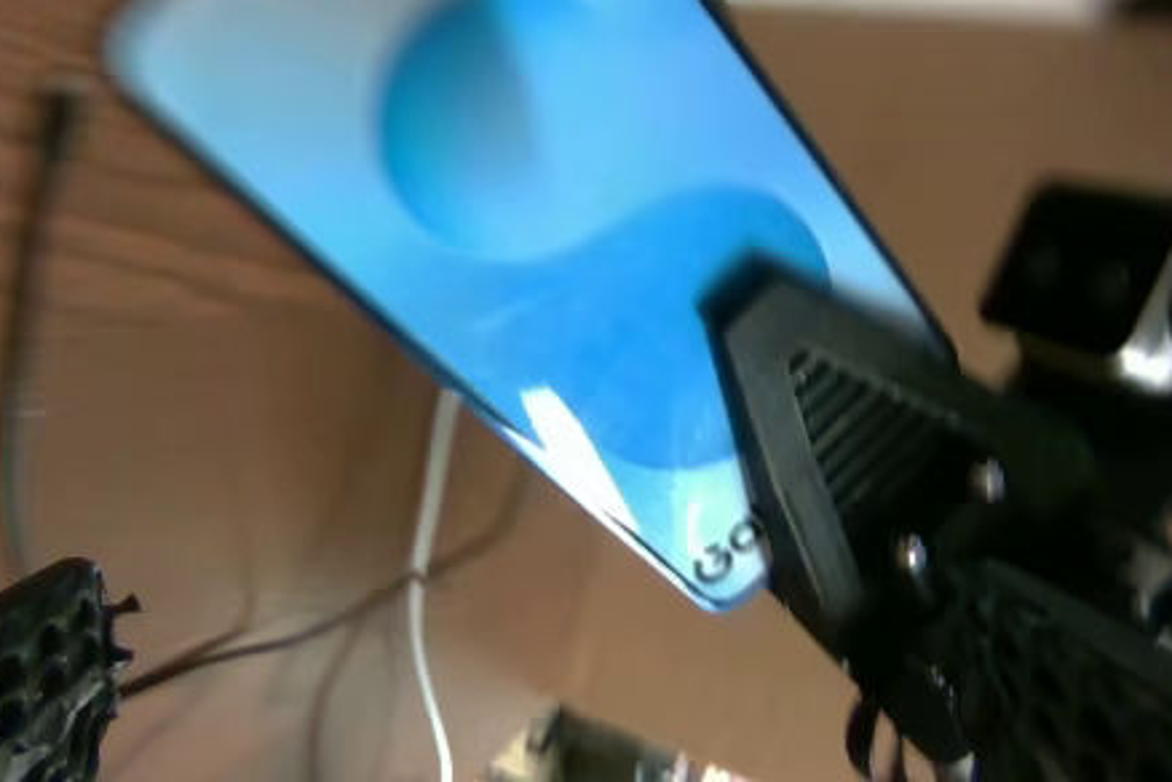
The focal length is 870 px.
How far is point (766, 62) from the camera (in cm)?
91.3
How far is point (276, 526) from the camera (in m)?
0.445
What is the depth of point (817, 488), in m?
0.163
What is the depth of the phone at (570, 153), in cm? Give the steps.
Real size ≈ 7.4 cm
Edge pixels: (403, 338), (709, 1)
Apparent size = √((709 − 403)² + (338 − 1)²) = 455 px
Distance from the camera = focal length × real size / apparent size = 870 × 7.4 / 455 = 14.1 cm
